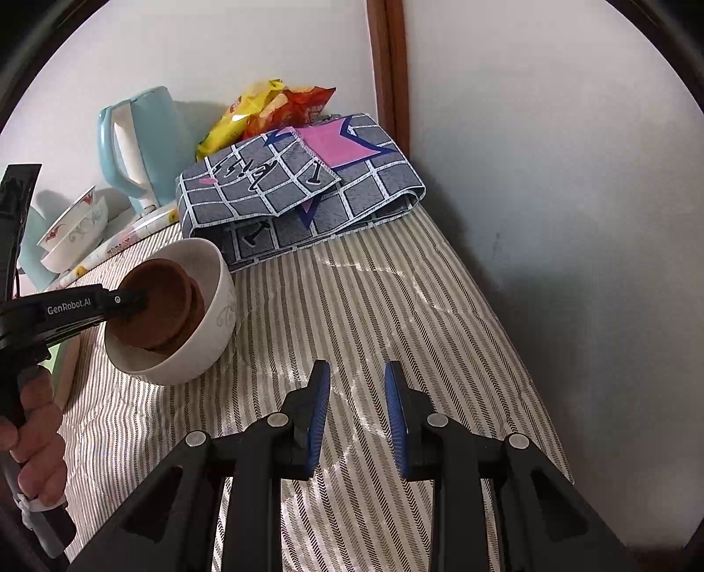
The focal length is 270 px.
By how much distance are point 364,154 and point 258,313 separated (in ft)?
0.656

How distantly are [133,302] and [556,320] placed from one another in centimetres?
41.7

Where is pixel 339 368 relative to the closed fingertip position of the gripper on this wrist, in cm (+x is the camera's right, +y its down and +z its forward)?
(-1.4, 1.0, 5.3)

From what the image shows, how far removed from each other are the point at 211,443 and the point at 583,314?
315 millimetres

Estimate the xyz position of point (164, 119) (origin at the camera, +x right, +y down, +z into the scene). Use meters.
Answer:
(-0.284, -0.266, 0.254)

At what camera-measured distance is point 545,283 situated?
0.262 m

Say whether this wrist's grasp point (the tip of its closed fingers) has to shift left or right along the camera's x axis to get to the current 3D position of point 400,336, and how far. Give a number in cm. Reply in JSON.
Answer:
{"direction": "right", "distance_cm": 2.9}

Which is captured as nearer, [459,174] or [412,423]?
[412,423]

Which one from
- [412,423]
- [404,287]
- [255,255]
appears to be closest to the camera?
[412,423]

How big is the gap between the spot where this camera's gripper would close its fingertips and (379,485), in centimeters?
7.5

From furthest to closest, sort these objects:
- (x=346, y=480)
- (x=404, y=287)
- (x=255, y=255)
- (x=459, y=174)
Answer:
(x=459, y=174)
(x=255, y=255)
(x=404, y=287)
(x=346, y=480)

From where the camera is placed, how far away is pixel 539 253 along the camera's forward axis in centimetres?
25.9

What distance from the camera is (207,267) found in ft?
0.631

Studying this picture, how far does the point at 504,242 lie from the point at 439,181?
0.599 feet

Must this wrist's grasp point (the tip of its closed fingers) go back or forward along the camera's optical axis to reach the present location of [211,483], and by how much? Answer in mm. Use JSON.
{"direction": "back", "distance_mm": 74}

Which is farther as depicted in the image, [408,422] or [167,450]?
[167,450]

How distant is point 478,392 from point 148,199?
1.534 ft

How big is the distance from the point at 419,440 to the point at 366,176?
247 mm

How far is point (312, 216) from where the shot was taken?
260 millimetres

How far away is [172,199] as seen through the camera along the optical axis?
32.2cm

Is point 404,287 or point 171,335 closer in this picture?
point 171,335

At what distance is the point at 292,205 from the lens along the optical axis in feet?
0.801

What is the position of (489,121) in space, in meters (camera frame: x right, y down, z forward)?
(0.161, -0.219, 0.251)

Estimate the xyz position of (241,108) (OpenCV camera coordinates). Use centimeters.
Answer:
(-17.6, -28.9, 30.6)

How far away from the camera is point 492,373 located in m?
0.169

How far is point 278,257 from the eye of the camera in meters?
0.249

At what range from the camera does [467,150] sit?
1.052ft
